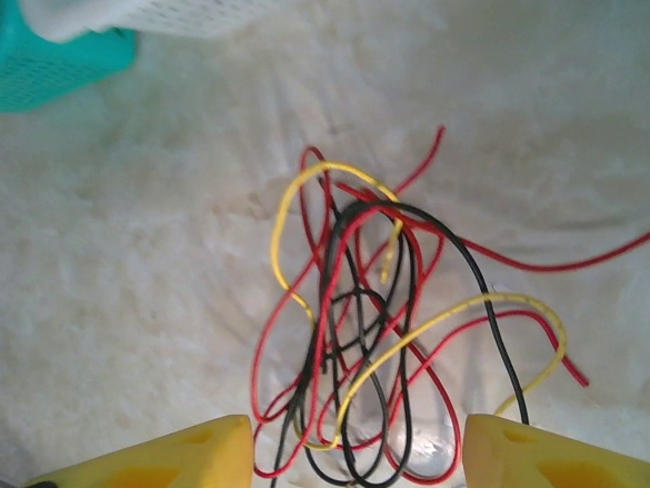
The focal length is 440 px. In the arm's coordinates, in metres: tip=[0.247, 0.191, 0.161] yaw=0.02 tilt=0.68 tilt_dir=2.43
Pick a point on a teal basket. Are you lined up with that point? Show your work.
Teal basket: at (40, 71)
Where the gripper would land if lowered vertically: (508, 336)
Gap right in the picture ~ -0.320 m
Gap up in the picture ~ 0.182 m
Picture right, in the arm's axes = (cos(yaw), sin(yaw)) = (cos(0.02), sin(0.02)) = (1.000, 0.020)
Picture up, in the arm's axes = (-sin(yaw), cos(yaw)) = (-0.020, 1.000)
Move = gap right * picture right + gap up * picture up = -0.320 * (1.000, 0.020) + 0.182 * (-0.020, 1.000) = (-0.324, 0.176) m
Goal = tip + move = (0.247, 0.191) + (-0.324, 0.176) = (-0.077, 0.367) m
Distance to move = sqrt((-0.324)**2 + 0.176**2) = 0.369 m
Lined up (within 0.02 m)? 0.369 >= 0.02, so no
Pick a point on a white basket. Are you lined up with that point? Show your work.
White basket: at (58, 21)
Where the gripper would land if lowered vertically: (508, 336)
Gap right in the picture ~ -0.203 m
Gap up in the picture ~ 0.165 m
Picture right, in the arm's axes = (cos(yaw), sin(yaw)) = (cos(0.02), sin(0.02)) = (1.000, 0.020)
Picture up, in the arm's axes = (-sin(yaw), cos(yaw)) = (-0.020, 1.000)
Move = gap right * picture right + gap up * picture up = -0.203 * (1.000, 0.020) + 0.165 * (-0.020, 1.000) = (-0.206, 0.161) m
Goal = tip + move = (0.247, 0.191) + (-0.206, 0.161) = (0.041, 0.352) m
Distance to move = sqrt((-0.206)**2 + 0.161**2) = 0.261 m
Lined up (within 0.02 m)? 0.261 >= 0.02, so no
